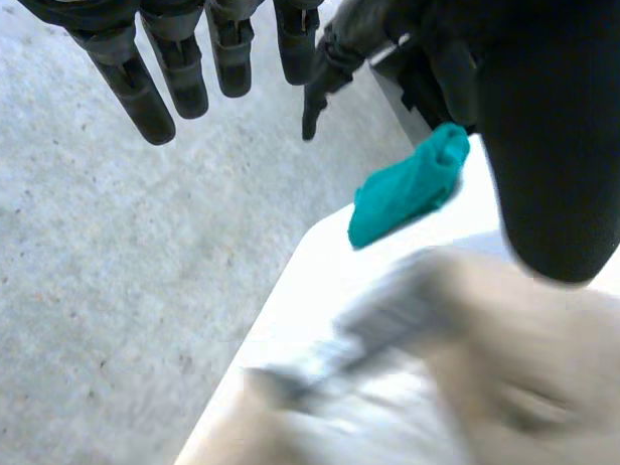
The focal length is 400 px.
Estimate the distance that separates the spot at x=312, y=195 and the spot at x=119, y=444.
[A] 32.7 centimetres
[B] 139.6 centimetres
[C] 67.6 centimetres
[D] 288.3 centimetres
C
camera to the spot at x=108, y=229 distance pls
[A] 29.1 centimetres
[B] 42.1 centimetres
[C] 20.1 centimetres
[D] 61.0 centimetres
D
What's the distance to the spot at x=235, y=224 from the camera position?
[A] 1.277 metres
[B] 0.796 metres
B
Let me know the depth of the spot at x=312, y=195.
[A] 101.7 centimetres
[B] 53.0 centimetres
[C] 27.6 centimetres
A
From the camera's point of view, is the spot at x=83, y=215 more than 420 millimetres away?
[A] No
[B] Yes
B
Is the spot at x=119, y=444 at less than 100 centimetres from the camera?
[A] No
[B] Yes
B
